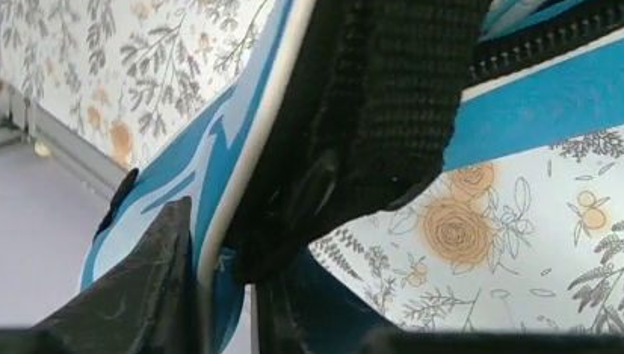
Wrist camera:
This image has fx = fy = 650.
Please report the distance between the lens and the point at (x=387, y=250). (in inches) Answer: 17.1
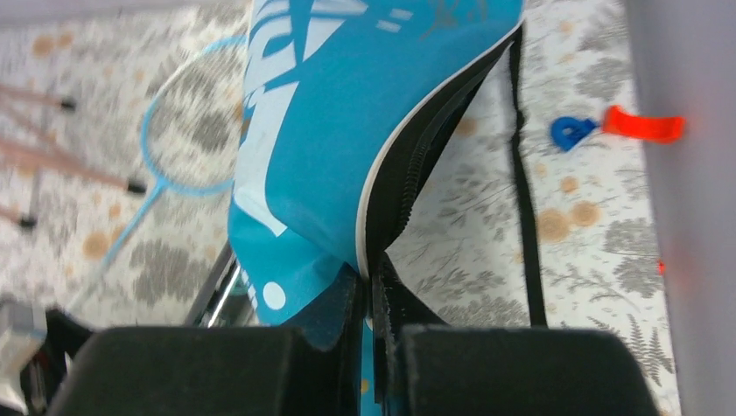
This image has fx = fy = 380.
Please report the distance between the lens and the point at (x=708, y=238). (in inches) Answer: 15.0
